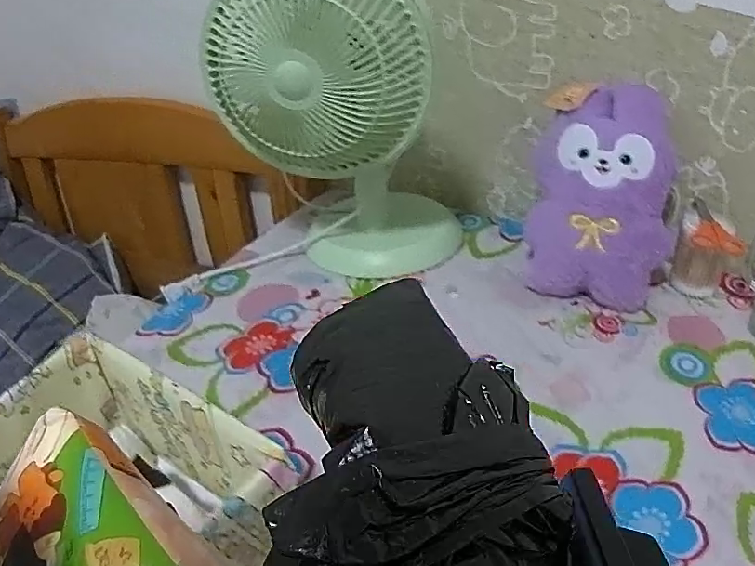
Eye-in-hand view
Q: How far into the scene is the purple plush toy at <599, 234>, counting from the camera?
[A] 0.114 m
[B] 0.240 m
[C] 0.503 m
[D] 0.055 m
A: C
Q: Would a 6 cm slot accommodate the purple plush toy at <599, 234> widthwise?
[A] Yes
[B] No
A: B
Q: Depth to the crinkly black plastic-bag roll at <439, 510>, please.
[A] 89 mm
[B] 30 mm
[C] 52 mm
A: A
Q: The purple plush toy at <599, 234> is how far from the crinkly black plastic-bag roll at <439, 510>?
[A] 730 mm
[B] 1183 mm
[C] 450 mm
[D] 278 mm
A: C
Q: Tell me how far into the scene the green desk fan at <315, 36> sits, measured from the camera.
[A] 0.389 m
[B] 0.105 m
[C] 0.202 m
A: A
